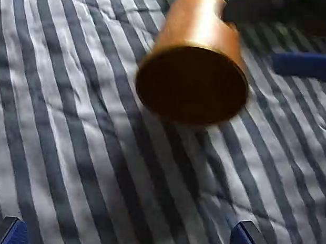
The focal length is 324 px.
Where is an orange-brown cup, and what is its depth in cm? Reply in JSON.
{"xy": [193, 62], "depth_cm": 22.6}
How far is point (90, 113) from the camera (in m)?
0.226
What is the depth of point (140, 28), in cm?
26.8
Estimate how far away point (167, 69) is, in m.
0.225
